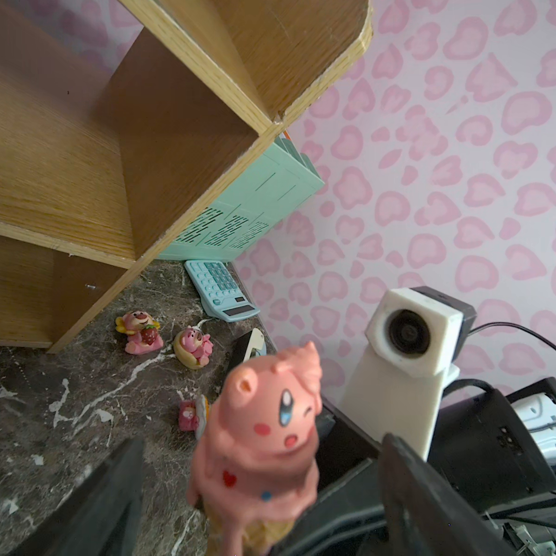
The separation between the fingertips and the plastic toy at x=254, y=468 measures 1 centimetre.
